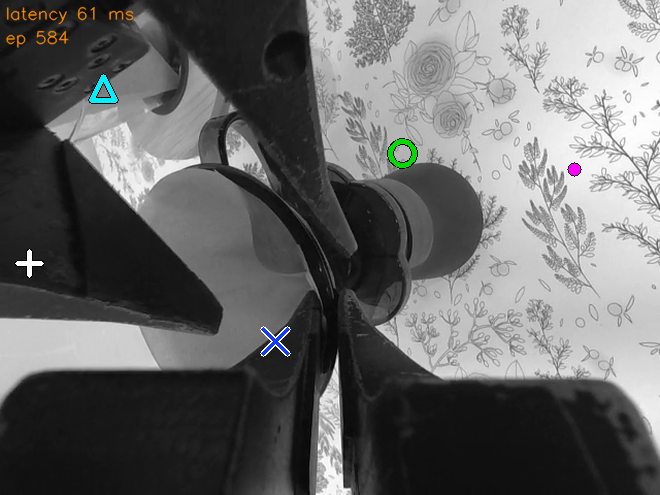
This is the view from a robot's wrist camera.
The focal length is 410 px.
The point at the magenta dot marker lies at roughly 26.1 cm from the camera.
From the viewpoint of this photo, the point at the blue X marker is 9.7 cm away.
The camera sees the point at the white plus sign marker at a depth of 8.1 cm.
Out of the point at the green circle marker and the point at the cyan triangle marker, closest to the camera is the point at the cyan triangle marker.
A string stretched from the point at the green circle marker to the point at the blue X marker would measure 26.2 cm.
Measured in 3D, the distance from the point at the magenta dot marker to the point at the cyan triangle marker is 28.0 cm.
